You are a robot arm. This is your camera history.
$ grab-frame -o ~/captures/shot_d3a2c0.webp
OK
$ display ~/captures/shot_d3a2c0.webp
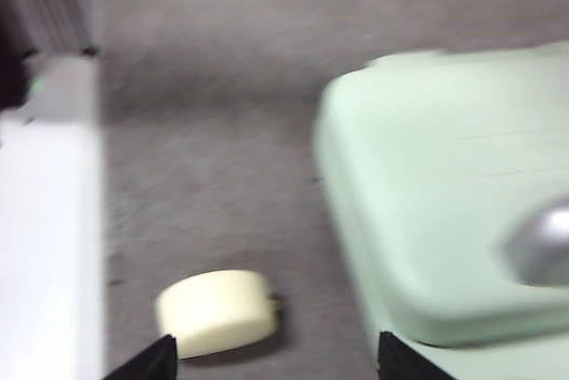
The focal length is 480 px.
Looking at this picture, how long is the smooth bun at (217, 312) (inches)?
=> Probably 3.0 inches.
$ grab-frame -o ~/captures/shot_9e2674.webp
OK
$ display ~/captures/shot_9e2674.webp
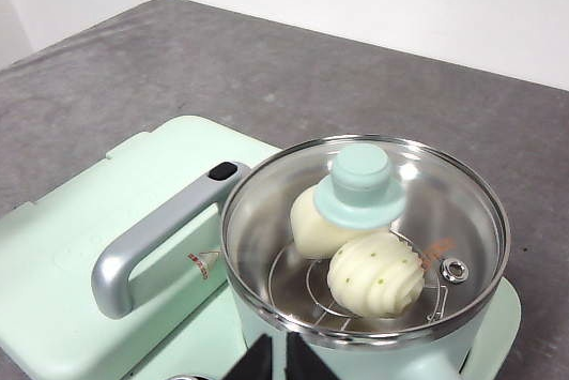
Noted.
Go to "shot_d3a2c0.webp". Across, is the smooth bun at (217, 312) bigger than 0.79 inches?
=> yes
